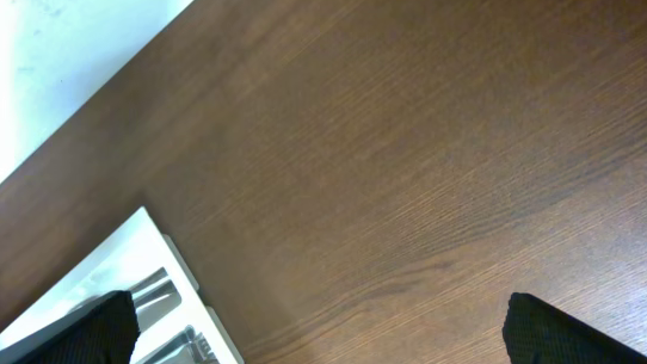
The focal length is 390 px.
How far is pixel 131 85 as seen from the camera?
499 mm

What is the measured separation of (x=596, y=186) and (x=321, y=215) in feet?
0.844

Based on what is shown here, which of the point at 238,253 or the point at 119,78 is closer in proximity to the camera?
the point at 238,253

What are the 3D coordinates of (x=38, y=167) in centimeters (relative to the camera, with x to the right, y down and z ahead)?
(-41.3, -2.1, 54.9)

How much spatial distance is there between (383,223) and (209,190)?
211 millimetres

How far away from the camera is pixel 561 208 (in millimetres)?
353

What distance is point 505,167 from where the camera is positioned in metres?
0.367

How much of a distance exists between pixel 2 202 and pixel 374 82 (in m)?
0.577

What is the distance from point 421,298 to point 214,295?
0.238 m

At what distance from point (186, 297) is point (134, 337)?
34.3 centimetres

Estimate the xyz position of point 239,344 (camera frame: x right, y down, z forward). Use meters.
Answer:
(-0.097, 0.187, 0.449)

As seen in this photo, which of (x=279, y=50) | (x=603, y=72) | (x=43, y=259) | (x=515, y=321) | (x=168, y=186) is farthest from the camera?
(x=43, y=259)

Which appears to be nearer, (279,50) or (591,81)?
(591,81)

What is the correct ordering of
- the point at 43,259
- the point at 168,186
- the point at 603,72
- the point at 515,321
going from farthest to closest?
the point at 43,259 > the point at 168,186 > the point at 603,72 > the point at 515,321

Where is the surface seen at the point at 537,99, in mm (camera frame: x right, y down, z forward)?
(199, -77, 359)

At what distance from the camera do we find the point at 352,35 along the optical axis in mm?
411

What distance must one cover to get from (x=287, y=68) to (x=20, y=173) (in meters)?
0.442

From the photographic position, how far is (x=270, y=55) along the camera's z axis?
440 mm

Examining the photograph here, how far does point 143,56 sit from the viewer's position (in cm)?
49.4

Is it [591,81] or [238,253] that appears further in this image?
[238,253]

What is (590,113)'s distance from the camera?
0.346 m

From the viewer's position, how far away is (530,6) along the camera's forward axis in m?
0.360

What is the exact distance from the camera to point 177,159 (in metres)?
0.477
